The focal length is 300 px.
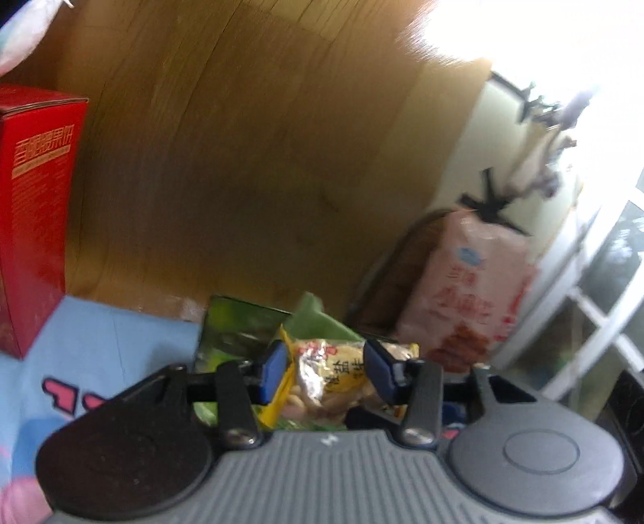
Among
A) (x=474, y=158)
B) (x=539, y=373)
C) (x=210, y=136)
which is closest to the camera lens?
(x=210, y=136)

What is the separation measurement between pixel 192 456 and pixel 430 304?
34.5 centimetres

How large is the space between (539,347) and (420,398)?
26.12 inches

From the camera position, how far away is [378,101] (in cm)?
24.2

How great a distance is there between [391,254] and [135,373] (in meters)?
0.323

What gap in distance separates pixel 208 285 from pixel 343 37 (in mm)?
288

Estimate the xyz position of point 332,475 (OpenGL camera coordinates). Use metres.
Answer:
(0.001, -0.039, -0.049)

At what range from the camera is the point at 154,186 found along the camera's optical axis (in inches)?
9.19

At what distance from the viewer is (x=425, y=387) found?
0.266 feet

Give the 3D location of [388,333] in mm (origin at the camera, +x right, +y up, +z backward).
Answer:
(82, -79, -406)

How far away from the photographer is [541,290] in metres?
0.540

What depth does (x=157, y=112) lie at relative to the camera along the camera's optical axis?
0.195 m

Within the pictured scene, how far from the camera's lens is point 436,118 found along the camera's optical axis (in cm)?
26.7

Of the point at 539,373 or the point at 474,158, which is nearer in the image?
the point at 474,158

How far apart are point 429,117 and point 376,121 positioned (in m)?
0.062

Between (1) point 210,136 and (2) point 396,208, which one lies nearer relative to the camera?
(1) point 210,136

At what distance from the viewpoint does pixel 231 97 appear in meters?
0.209

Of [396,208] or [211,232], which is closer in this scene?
[211,232]

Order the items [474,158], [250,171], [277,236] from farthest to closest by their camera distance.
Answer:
[474,158] → [277,236] → [250,171]

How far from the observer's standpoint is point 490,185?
371mm

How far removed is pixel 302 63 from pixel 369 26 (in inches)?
2.92

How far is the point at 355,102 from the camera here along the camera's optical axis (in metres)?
0.238

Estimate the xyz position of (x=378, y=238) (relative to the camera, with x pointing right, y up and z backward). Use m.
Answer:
(0.057, 0.045, -0.345)
